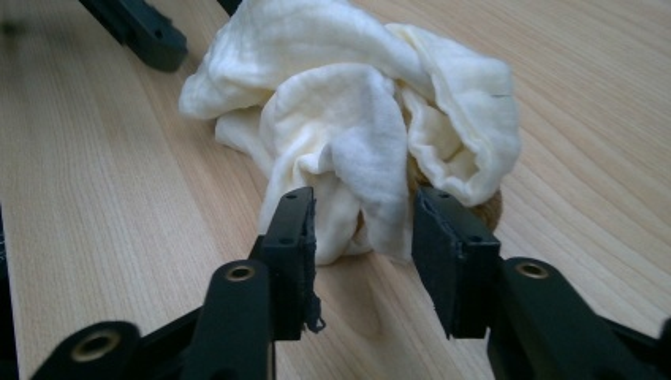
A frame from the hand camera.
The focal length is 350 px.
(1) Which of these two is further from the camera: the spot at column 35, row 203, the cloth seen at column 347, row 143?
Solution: the spot at column 35, row 203
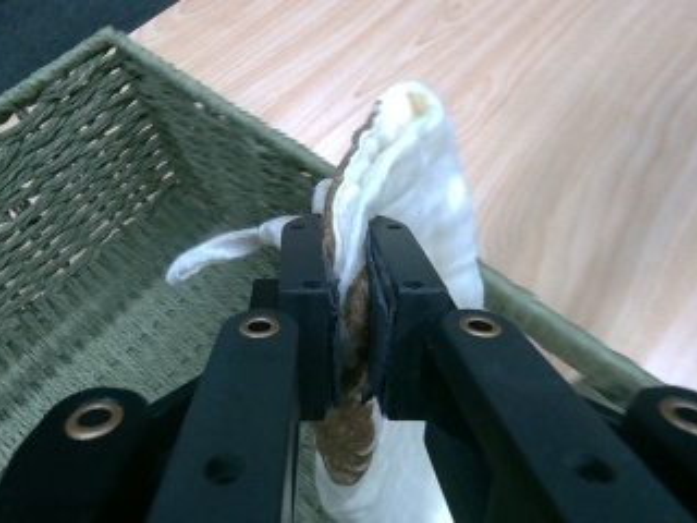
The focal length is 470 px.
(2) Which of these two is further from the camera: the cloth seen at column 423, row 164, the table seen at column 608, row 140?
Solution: the table
